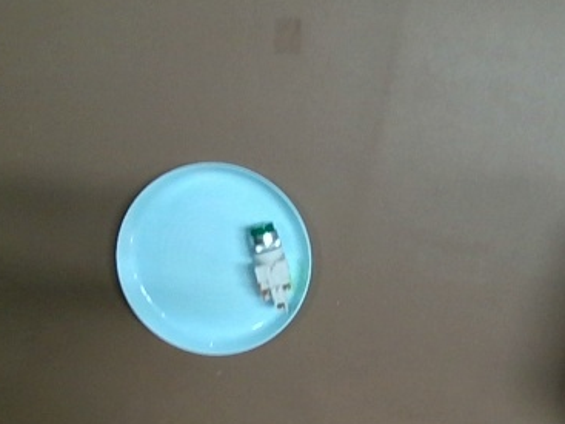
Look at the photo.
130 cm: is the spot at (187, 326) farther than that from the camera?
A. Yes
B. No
B
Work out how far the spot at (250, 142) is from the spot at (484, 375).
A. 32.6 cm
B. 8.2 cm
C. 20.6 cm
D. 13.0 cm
A
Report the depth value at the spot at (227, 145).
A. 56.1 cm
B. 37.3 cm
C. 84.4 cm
A
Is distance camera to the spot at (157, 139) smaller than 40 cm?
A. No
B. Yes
A
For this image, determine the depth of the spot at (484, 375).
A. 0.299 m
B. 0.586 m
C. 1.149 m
B
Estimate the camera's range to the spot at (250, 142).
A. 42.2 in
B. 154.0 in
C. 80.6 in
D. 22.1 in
D
